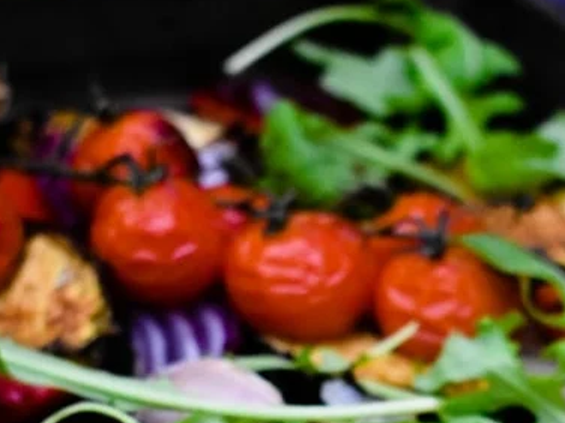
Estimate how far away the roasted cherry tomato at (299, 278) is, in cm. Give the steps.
Endpoints: (223, 278), (375, 278)
Actual size ≈ 2.5 cm
Apparent size = 375 − 223 = 152 px
Focal length ≈ 3410 px
Distance = focal length × actual size / apparent size = 3410 × 2.5 / 152 = 56.1 cm
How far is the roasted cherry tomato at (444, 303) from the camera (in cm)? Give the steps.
Endpoints: (374, 305), (515, 305)
Actual size ≈ 2.4 cm
Apparent size = 515 − 374 = 141 px
Distance = focal length × actual size / apparent size = 3410 × 2.4 / 141 = 58.0 cm
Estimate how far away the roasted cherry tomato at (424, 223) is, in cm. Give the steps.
Endpoints: (370, 228), (479, 225)
Actual size ≈ 1.9 cm
Apparent size = √((479 − 370)² + (228 − 225)²) = 109 px
Distance = focal length × actual size / apparent size = 3410 × 1.9 / 109 = 59.4 cm
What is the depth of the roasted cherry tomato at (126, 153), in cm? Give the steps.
Endpoints: (71, 183), (189, 145)
Actual size ≈ 2.2 cm
Apparent size = √((189 − 71)² + (183 − 145)²) = 124 px
Distance = focal length × actual size / apparent size = 3410 × 2.2 / 124 = 60.5 cm
